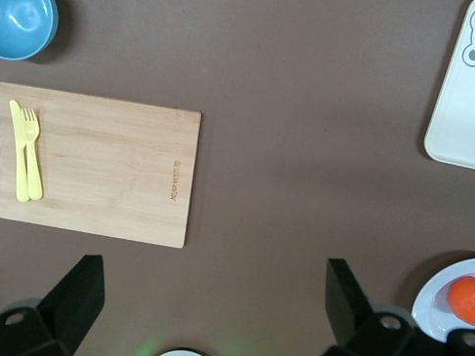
Q: Which would you need a bigger bag to carry, the wooden cutting board at (x=117, y=157) or the orange at (x=473, y=298)?
A: the wooden cutting board
Q: If you read the photo like a line of English text, does the orange at (x=473, y=298) come before or after the middle?
A: after
